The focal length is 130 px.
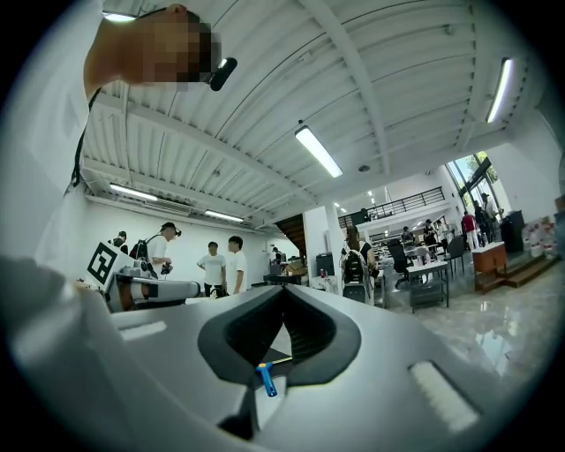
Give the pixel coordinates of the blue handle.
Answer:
(266, 379)

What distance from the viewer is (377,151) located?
2005 mm

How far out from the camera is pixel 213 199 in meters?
3.269

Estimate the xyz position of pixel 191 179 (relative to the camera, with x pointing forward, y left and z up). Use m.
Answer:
(2.511, 2.002, 0.934)

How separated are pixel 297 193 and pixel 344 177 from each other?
1.161 m

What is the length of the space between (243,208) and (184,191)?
168.2cm

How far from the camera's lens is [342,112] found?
4.521ft

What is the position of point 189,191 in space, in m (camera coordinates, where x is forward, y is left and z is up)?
(2.830, 2.281, 0.763)

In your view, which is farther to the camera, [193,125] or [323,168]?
[323,168]

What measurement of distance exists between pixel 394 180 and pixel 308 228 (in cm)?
257.8

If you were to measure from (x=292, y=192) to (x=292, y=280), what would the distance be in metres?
2.192

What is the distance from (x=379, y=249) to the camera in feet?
20.857

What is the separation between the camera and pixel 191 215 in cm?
391.2

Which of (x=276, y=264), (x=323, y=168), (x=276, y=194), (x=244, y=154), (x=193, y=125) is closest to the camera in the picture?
(x=193, y=125)

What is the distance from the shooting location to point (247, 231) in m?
5.188

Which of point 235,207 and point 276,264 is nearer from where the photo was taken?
point 235,207

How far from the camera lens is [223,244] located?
184.06 inches

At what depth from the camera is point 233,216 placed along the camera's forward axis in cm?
388.1
